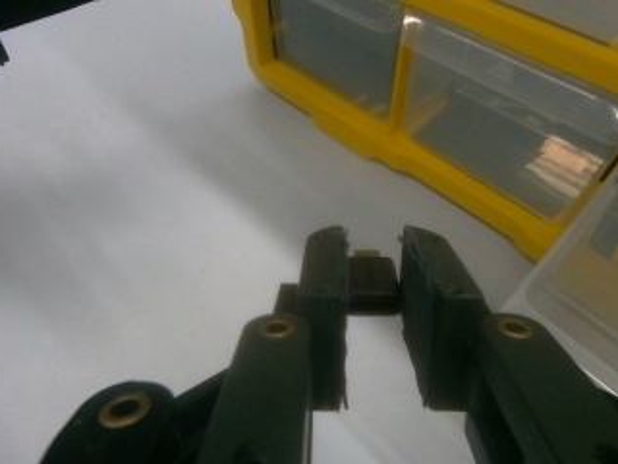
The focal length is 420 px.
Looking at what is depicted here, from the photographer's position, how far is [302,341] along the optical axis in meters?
0.07

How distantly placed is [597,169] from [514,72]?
0.194ft

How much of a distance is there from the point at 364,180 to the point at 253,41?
0.438 feet

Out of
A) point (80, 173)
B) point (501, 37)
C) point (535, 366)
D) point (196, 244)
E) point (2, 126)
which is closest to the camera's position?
point (535, 366)

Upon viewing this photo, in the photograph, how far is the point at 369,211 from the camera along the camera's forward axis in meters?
0.26

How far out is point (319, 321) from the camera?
2.91 inches

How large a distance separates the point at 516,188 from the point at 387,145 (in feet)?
0.27

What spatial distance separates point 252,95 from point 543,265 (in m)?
0.28

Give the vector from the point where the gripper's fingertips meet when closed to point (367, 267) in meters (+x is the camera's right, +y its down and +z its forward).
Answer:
(-0.002, 0.002, -0.015)

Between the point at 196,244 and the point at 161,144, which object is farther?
the point at 161,144

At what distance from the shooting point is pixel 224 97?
0.34 meters

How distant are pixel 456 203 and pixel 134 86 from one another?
270 mm

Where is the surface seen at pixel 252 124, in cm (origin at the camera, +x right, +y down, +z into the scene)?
(-4.2, -8.0, 31.6)

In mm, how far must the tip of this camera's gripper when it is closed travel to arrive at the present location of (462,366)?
43

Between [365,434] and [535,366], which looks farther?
[365,434]

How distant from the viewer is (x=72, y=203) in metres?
0.28

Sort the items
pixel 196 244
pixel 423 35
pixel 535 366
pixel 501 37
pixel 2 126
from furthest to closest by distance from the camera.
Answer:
pixel 2 126 → pixel 196 244 → pixel 423 35 → pixel 501 37 → pixel 535 366

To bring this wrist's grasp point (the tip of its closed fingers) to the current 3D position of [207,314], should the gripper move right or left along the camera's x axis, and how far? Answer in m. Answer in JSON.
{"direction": "left", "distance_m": 0.070}

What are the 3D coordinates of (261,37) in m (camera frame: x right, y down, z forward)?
(-0.034, -0.142, 0.308)

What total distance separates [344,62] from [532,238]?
0.16 metres

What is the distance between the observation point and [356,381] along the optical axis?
20.4 cm

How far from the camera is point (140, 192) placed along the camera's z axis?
11.04 inches

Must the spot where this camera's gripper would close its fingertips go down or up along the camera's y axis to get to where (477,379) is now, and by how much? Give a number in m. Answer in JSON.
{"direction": "down", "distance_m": 0.019}

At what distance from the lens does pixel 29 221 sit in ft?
0.89

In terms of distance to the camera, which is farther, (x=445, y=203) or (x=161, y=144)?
(x=161, y=144)

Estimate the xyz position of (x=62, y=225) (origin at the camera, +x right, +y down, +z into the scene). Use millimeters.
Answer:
(-151, -4, 267)

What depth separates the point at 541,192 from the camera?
0.21 m
